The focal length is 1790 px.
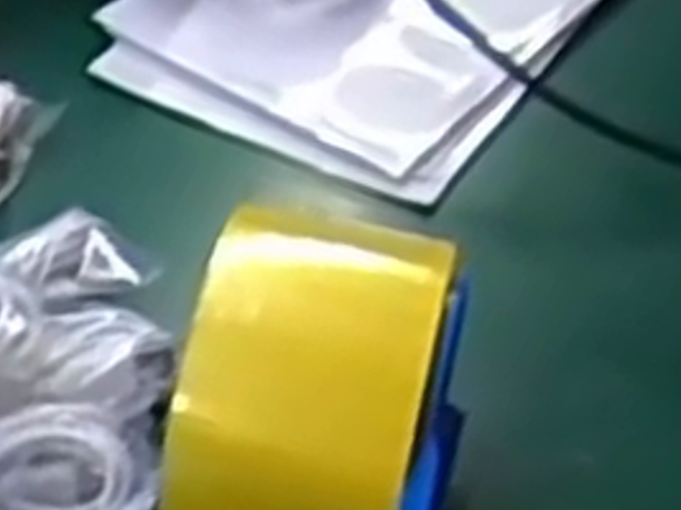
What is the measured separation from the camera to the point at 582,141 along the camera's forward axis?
2.049ft

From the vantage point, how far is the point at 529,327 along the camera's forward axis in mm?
574

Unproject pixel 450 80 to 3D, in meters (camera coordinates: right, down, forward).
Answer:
(0.038, -0.062, 0.640)

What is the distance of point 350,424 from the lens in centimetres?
42.9

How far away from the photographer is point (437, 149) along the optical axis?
0.623m

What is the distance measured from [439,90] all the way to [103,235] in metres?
0.154

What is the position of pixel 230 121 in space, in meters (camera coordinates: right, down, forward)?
(-0.038, -0.047, 0.631)

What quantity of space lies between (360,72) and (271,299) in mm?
232

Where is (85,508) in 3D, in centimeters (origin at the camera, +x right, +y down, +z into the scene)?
(-7.0, 7.0, 49.1)

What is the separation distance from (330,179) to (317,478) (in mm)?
199

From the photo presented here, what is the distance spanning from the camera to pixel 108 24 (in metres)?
0.658

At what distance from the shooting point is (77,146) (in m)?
0.616

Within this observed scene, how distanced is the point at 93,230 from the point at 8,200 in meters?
0.067

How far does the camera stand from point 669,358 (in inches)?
22.72

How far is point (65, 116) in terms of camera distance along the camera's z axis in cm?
61.6

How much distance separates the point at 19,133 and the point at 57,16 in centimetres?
8.8

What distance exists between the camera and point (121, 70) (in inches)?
25.32

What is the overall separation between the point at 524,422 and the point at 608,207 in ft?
0.352
